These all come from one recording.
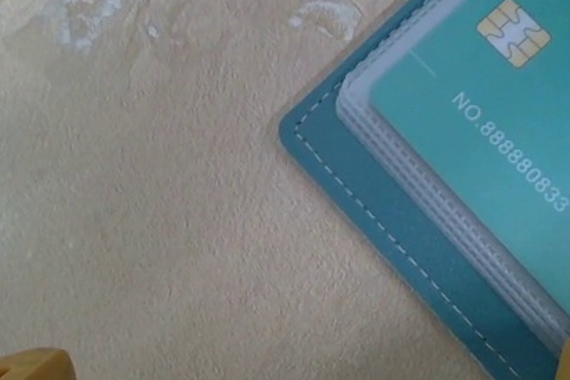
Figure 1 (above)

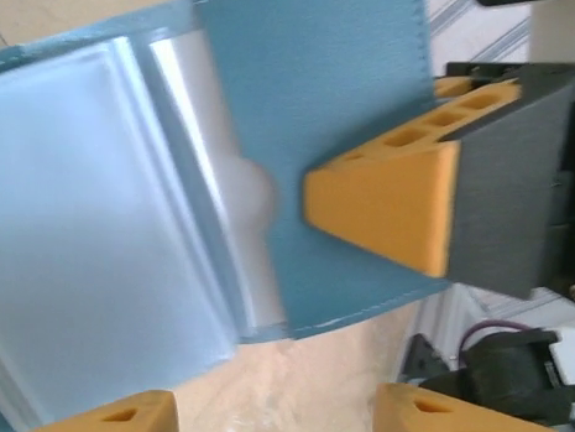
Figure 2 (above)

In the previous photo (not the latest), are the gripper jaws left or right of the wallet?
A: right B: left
B
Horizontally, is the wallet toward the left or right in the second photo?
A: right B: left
B
